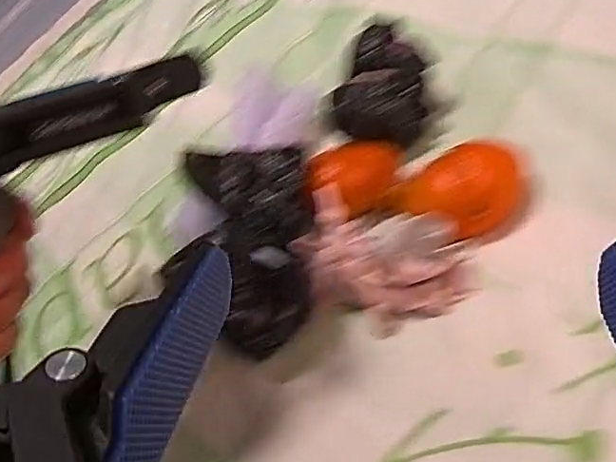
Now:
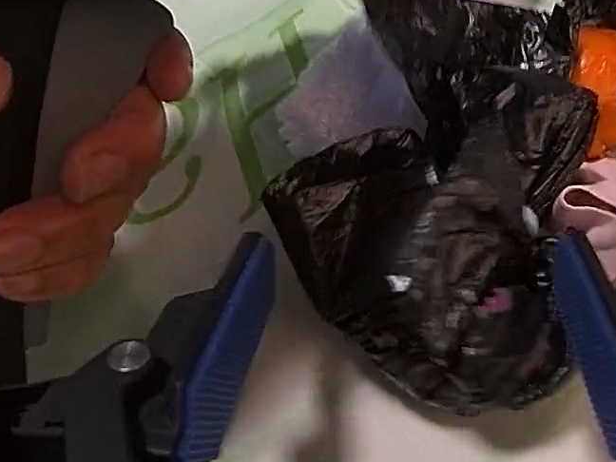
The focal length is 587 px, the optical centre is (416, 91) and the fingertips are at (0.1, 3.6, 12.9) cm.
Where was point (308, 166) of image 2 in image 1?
[174, 255]
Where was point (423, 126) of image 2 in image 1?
[228, 224]
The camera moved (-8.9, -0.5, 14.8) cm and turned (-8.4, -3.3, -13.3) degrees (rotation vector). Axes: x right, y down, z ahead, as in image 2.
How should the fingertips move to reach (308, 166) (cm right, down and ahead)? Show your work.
Match in image 1: (174, 255)
Lens distortion: too large to triangulate
Depth ≈ 13.7 cm
Right of the camera = (x - centre x) × depth / focal length = (308 - 416) × 13.7 / 587 = -2.5 cm
Down from the camera = (y - centre y) × depth / focal length = (166 - 91) × 13.7 / 587 = 1.8 cm
From the fingertips = (right, down, depth) - fingertips = (-2.5, 1.8, 13.7) - (0.1, 3.6, 12.9) = (-2.6, -1.8, 0.8) cm
Between the fingers? maybe
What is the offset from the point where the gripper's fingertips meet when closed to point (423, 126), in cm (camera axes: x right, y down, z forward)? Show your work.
Match in image 1: (228, 224)
Lens distortion: too large to triangulate
Depth ≈ 14.8 cm
Right of the camera = (x - centre x) × depth / focal length = (423 - 416) × 14.8 / 587 = 0.2 cm
Down from the camera = (y - centre y) × depth / focal length = (126 - 91) × 14.8 / 587 = 0.9 cm
From the fingertips = (right, down, depth) - fingertips = (0.2, 0.9, 14.8) - (0.1, 3.6, 12.9) = (0.1, -2.7, 1.9) cm
Between the fingers? no
